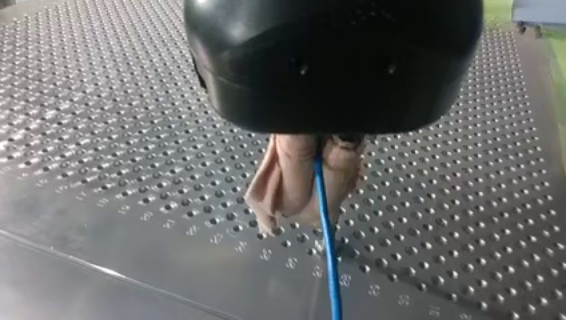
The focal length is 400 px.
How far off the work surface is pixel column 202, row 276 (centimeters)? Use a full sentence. Pixel column 202, row 276 is 0.0 cm above the work surface.
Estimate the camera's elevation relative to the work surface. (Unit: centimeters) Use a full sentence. The camera is 23.6 cm above the work surface.
